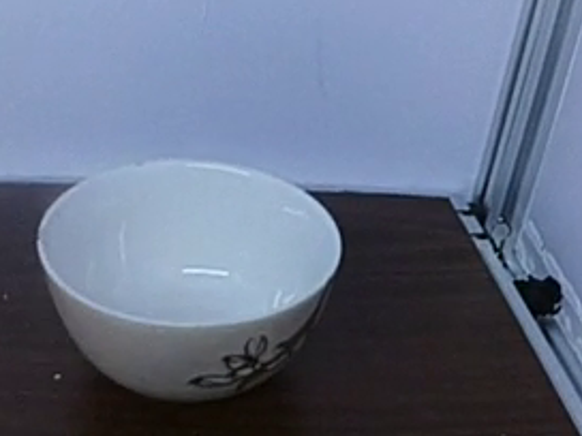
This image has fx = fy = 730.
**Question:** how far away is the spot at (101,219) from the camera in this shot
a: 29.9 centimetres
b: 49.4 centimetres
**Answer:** a: 29.9 centimetres

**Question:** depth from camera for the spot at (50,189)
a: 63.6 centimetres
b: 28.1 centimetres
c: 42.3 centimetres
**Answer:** c: 42.3 centimetres

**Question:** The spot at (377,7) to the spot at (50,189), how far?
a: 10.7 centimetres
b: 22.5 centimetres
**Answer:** b: 22.5 centimetres

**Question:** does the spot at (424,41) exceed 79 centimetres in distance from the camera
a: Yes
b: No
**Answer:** b: No

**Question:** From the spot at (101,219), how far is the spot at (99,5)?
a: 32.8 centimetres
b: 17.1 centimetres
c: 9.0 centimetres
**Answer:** b: 17.1 centimetres

